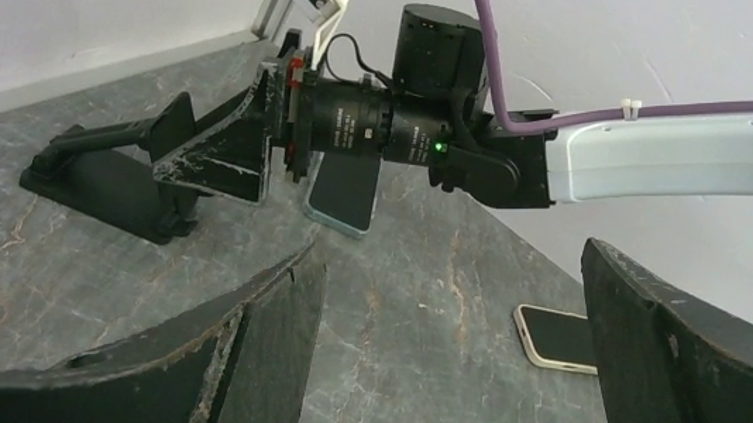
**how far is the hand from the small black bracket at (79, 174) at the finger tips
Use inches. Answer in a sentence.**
The gap between the jaw tips and the small black bracket at (79, 174) is about 16.4 in.

